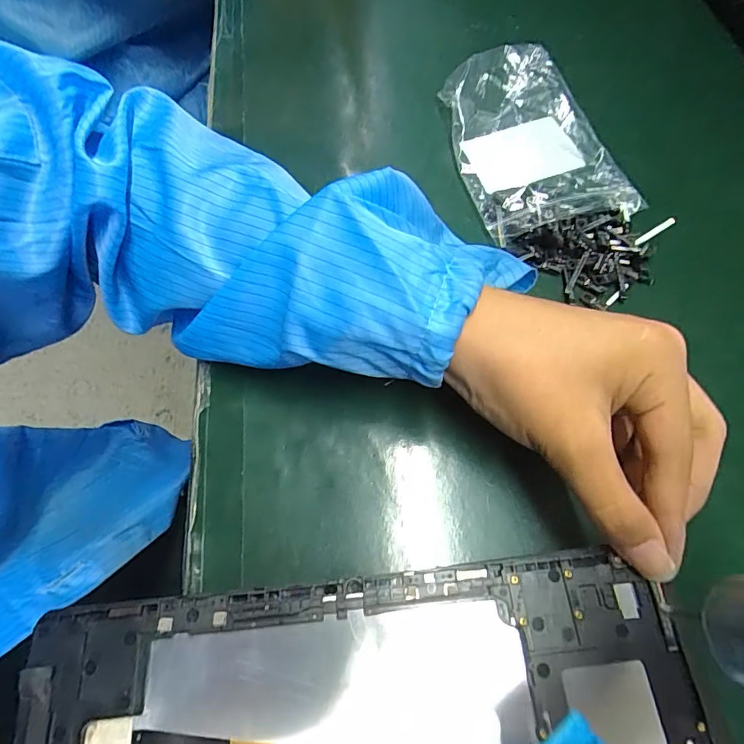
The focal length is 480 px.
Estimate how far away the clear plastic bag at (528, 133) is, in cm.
30.9
